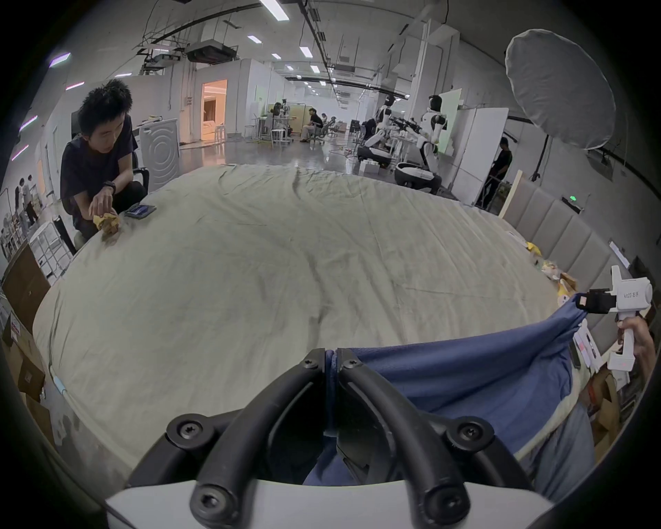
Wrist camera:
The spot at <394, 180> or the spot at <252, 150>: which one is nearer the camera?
The spot at <394, 180> is in front.
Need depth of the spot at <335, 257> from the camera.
That's 1.3 feet.
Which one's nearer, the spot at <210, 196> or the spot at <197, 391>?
The spot at <197, 391>.
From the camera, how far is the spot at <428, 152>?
Around 7.7 feet.
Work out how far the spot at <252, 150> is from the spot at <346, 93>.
12.4 feet or so.
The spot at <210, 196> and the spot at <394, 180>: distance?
My estimate is 10.0 feet.
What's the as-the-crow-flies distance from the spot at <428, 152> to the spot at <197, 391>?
Around 10.7 feet.
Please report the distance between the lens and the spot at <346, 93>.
Looks like 15.5 feet.
